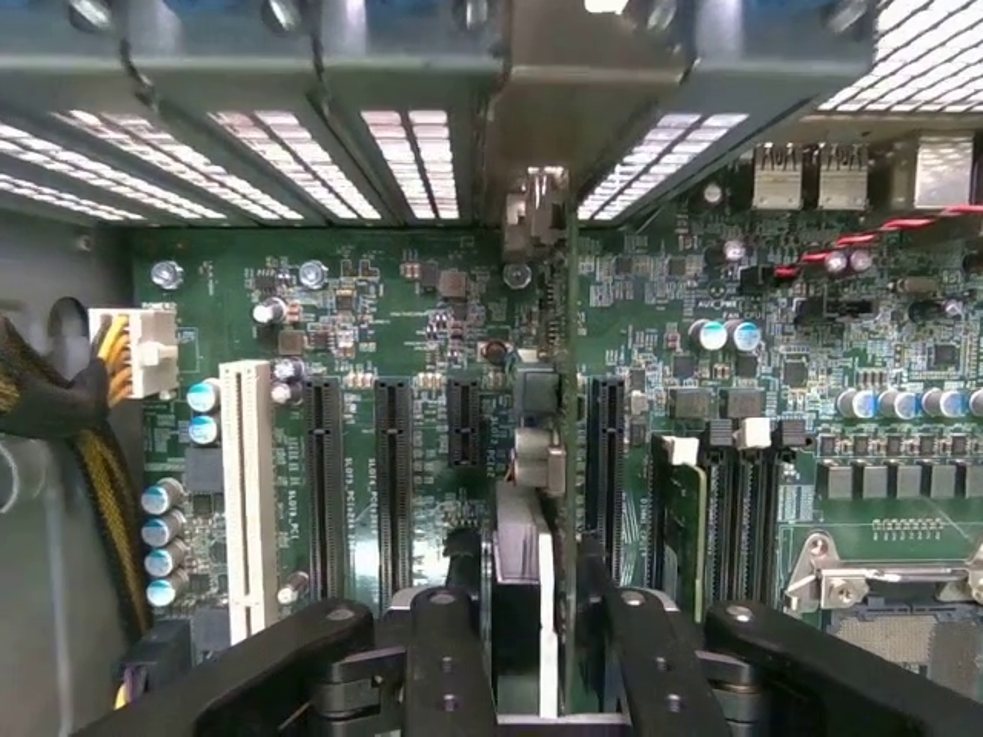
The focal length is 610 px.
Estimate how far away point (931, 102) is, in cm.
13.1
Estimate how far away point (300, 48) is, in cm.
6.6
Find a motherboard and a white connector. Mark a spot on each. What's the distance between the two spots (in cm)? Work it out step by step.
Motherboard: at (814, 364), depth ≈ 17.9 cm
White connector: at (151, 333), depth ≈ 15.8 cm
Gap across the image ≈ 18.6 cm
Depth gap = 17.9 - 15.8 = 2.1 cm
Straight-line distance = √(gap across the image² + depth gap²) = √(18.6² + 2.1²) = 18.7 cm
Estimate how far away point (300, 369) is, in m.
0.173
